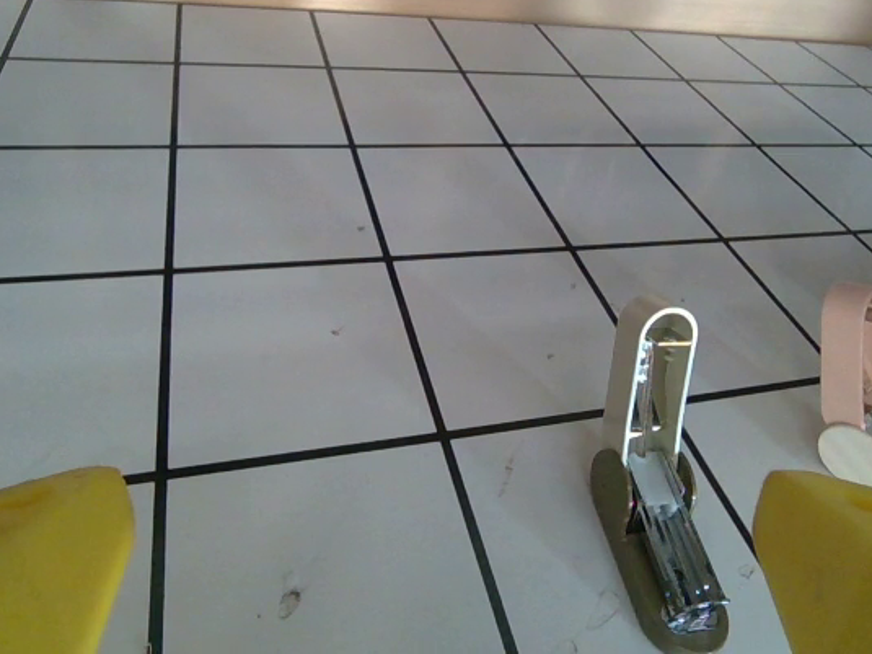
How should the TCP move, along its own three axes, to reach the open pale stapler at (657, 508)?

right 73 millimetres, down 95 millimetres and forward 88 millimetres

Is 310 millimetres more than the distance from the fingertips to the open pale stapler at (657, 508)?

yes

